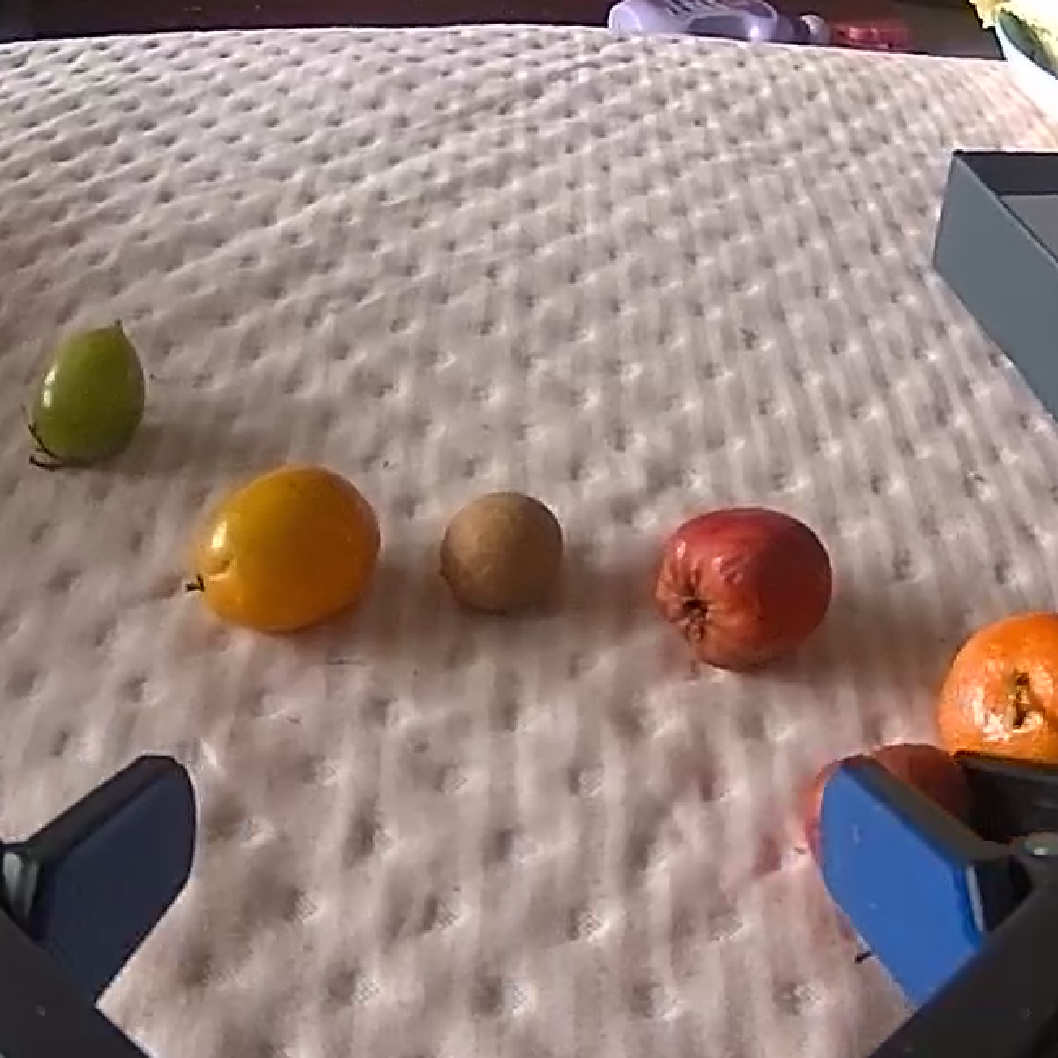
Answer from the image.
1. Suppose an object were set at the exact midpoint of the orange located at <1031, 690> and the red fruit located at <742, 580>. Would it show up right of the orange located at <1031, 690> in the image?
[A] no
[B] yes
[A] no
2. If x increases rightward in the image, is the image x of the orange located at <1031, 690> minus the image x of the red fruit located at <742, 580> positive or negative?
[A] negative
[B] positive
[B] positive
